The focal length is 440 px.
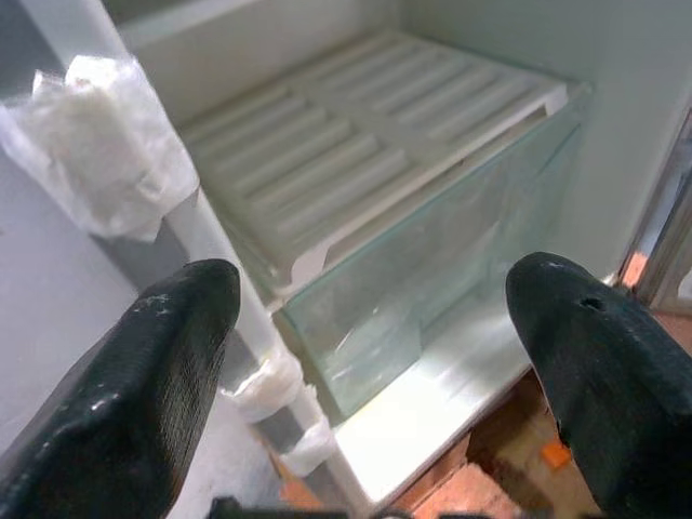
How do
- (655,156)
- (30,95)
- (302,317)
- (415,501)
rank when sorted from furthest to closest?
(415,501), (655,156), (302,317), (30,95)

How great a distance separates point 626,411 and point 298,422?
187 mm

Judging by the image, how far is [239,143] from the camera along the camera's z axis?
38.8cm

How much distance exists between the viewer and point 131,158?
107mm

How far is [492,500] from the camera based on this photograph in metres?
0.492

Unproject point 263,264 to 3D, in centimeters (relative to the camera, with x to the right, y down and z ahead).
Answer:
(-5.8, 0.4, 29.6)

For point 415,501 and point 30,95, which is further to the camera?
point 415,501

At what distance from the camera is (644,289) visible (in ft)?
1.697

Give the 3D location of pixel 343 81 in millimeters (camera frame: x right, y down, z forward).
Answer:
(-7, -176, 438)

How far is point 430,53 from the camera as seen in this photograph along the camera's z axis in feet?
1.486

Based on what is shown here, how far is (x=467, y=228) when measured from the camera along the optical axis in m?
0.420

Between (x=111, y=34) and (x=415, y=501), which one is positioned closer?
(x=111, y=34)

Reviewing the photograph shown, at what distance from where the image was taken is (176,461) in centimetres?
7.0

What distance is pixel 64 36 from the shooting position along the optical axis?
3.70 inches

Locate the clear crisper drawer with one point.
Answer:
(434,269)

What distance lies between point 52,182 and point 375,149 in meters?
0.280

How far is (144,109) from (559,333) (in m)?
0.105

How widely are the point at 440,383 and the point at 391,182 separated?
24.7cm
